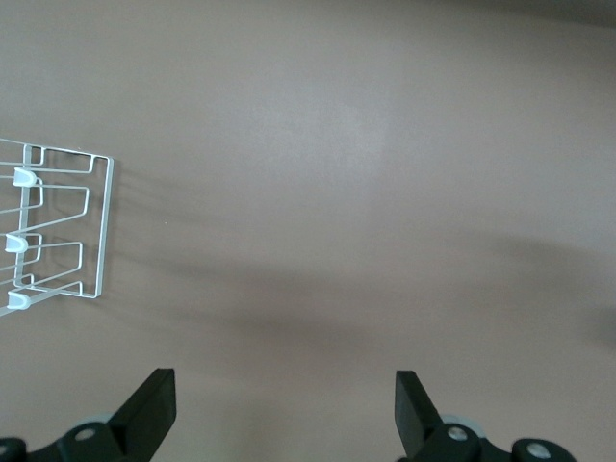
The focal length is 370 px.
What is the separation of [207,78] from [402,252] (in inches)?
15.86

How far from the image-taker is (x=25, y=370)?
2.041 feet

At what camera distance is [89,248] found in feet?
1.949

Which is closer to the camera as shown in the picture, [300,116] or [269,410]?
[300,116]

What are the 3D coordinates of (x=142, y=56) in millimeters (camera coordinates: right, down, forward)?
(-254, -270, 559)

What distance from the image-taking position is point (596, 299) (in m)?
0.594

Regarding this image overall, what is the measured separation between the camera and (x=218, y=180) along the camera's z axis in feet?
1.905

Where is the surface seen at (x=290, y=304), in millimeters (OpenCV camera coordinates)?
(-34, 112, 603)

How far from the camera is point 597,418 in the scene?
0.613m

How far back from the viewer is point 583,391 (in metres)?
0.610

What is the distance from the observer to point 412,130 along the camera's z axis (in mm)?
568

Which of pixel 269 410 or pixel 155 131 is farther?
pixel 269 410

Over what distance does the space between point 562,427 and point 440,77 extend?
1.984 feet

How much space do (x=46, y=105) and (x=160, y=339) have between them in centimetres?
40.6

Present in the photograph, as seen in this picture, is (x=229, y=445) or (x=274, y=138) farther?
(x=229, y=445)

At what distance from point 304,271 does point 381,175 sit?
0.193 meters

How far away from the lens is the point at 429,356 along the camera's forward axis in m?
0.610
